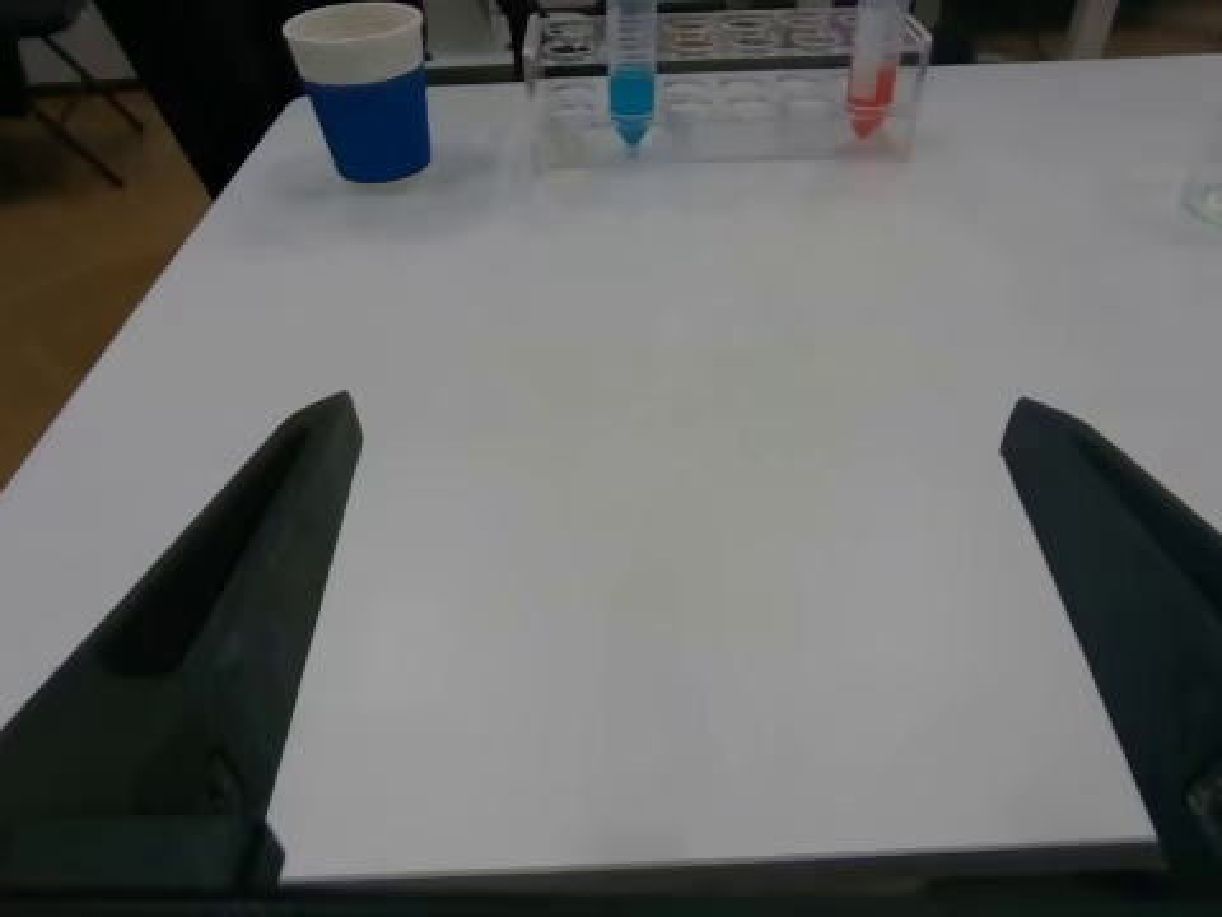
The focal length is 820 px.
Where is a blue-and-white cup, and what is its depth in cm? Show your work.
Location: (380, 126)
Edge pixels: (311, 96), (425, 88)
Size in the image = sqrt((425 - 311)^2 + (96 - 88)^2) = 114 px
True size ≈ 6.4 cm
Distance = focal length * true size / size in the image = 820 * 6.4 / 114 = 46.0 cm
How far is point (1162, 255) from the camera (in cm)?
42.3
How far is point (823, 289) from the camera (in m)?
0.41
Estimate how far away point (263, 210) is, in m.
0.49
